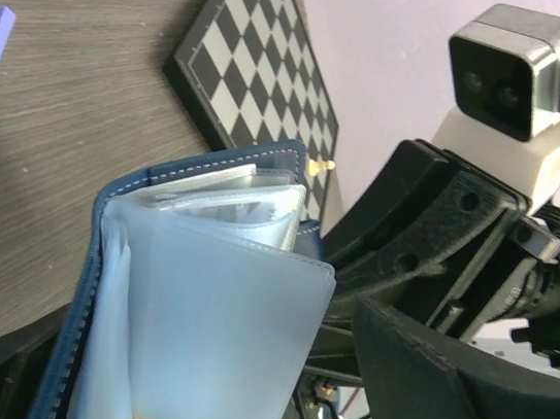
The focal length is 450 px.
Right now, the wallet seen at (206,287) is 3.7 cm from the gripper tips.
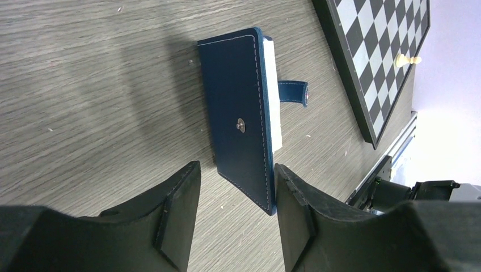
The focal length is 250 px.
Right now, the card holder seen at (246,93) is 4.4 cm from the gripper tips.
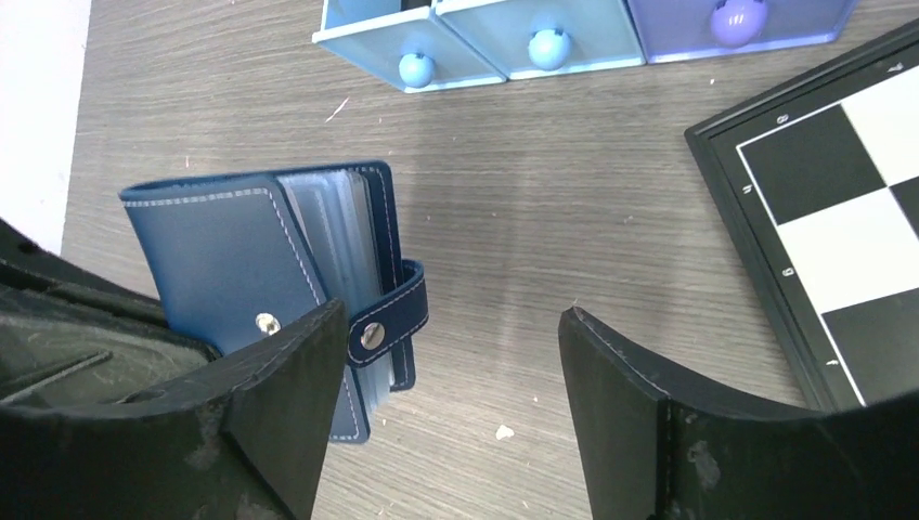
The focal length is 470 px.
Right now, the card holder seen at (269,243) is 6.0 cm from the gripper tips.
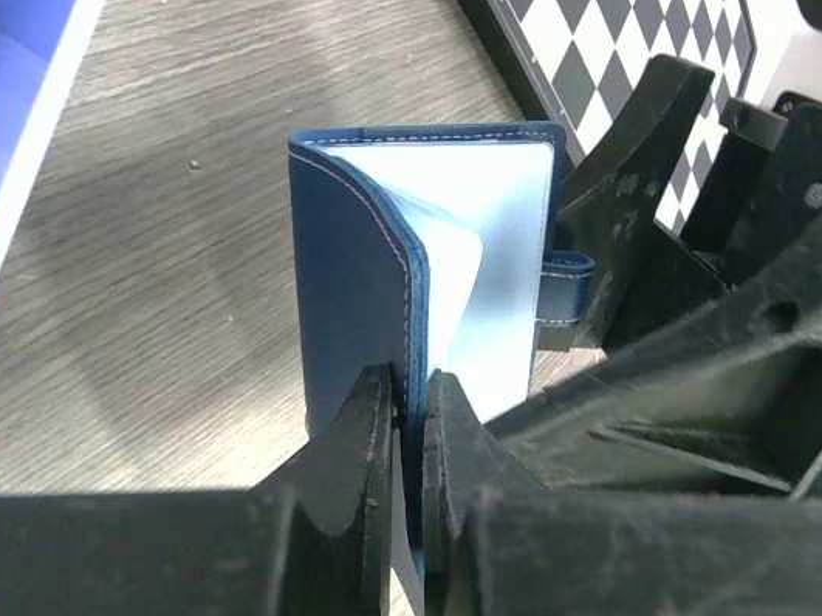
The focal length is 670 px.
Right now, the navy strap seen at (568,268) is 7.4 cm from the gripper tips.
